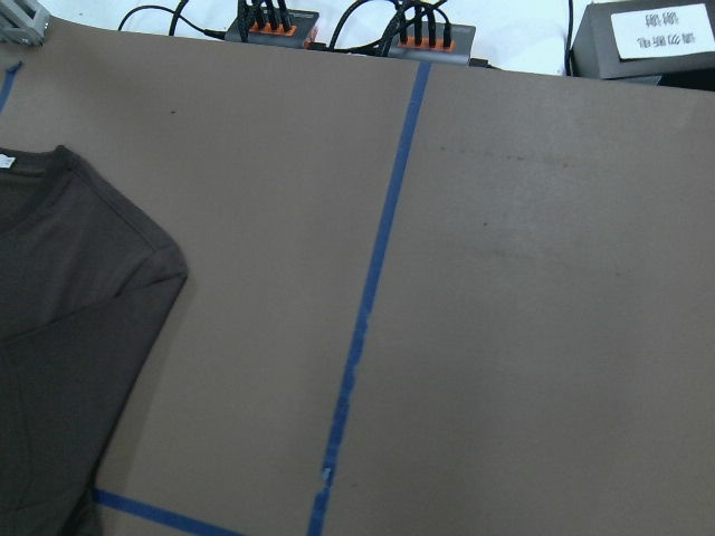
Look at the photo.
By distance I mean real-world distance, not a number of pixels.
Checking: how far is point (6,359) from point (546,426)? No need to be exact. Roughly 17 inches
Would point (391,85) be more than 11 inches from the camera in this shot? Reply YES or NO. YES
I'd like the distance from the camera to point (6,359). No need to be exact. Roughly 17 inches
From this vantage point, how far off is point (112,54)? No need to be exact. Roughly 20 inches
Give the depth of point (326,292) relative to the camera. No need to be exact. Roughly 16 inches
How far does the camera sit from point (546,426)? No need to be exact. Roughly 14 inches
